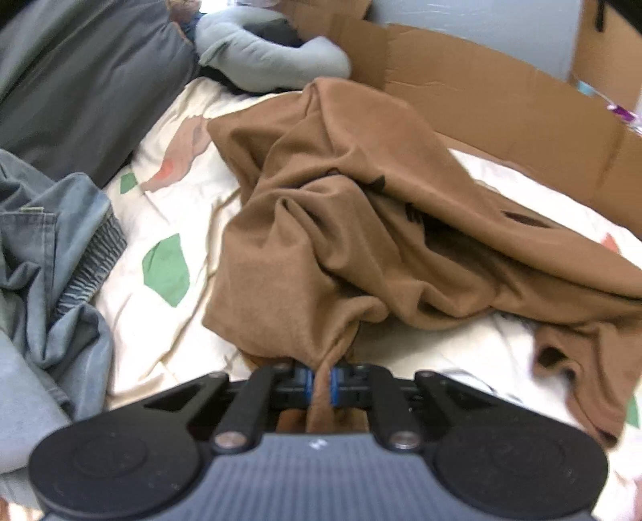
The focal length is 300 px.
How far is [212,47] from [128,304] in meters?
0.388

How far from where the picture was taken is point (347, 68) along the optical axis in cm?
45.3

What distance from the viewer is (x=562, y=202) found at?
0.382 metres

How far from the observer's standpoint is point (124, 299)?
0.238m

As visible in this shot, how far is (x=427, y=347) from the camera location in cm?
23.4

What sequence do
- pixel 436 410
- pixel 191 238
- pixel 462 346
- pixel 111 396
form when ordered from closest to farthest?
pixel 436 410 → pixel 111 396 → pixel 462 346 → pixel 191 238

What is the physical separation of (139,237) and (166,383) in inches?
6.80

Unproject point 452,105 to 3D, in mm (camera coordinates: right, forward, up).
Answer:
(281, 484, 367)

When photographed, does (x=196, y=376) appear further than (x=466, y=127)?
No

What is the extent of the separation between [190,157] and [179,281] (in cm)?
21.8

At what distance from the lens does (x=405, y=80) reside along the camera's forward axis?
0.503 metres

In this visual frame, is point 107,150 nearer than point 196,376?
No

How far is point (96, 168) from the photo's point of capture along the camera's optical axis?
12.81 inches

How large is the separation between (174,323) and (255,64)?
0.391 m

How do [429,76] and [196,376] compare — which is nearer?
[196,376]

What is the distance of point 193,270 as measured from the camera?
261mm

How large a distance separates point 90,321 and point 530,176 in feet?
2.454

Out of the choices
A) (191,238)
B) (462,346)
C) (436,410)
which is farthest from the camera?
(191,238)

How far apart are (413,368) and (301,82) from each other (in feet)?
1.470

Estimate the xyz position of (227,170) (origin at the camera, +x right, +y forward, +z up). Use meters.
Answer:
(-0.118, 0.348, 0.143)

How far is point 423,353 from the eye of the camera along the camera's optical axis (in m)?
0.231

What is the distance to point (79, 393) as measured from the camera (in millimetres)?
175

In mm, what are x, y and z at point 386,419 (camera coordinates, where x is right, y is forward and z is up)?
(17, 64, -34)
